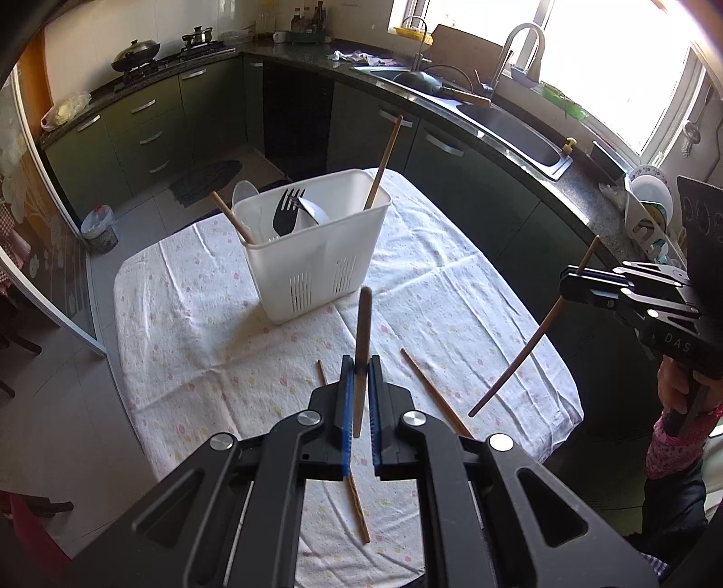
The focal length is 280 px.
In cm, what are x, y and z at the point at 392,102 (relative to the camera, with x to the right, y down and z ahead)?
(10.2, -58.5, 69.0)

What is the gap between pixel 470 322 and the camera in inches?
15.10

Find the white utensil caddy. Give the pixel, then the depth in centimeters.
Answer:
[316, 253], 25.2 centimeters

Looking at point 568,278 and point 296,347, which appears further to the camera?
point 296,347

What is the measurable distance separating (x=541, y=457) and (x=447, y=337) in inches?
9.36

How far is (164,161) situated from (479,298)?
1.833 m

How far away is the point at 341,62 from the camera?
84.4 centimetres

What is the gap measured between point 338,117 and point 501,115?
0.631 metres

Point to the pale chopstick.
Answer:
(363,335)

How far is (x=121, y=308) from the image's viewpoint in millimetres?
306

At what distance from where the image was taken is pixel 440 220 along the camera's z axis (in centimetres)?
48.5

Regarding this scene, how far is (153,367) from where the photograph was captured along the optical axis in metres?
0.279

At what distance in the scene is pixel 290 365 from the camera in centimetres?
31.6

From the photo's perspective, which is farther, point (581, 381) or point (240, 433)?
point (581, 381)

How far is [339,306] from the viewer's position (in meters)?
0.364

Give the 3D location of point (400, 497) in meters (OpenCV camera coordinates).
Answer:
(0.046, 0.226, 0.251)

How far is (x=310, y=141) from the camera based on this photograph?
1.128 m

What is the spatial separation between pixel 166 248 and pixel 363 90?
0.769m

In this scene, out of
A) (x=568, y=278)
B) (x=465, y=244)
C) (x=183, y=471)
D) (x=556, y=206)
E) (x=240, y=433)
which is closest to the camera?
(x=183, y=471)
